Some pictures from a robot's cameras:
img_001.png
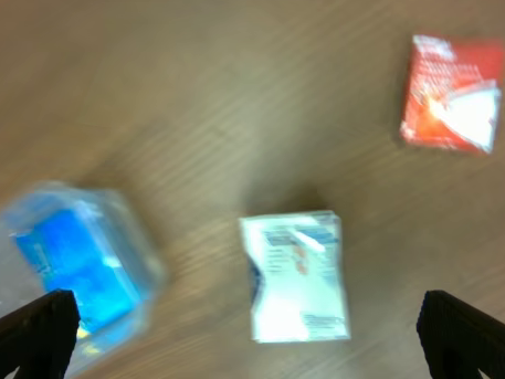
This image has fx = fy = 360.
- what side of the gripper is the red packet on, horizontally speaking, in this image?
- Right.
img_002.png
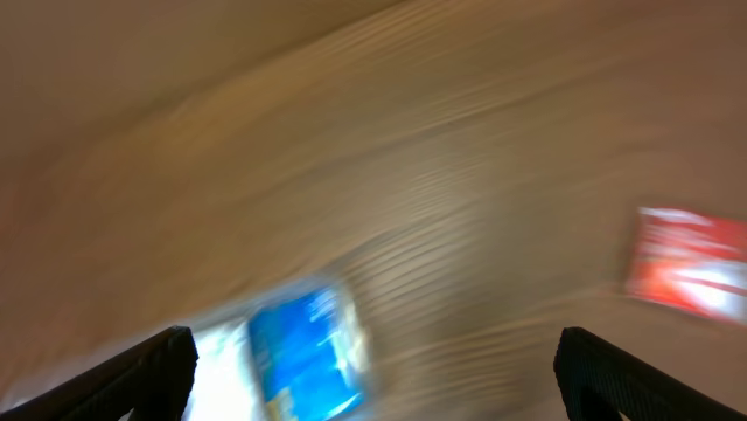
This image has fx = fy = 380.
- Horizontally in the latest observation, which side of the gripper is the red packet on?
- Right.
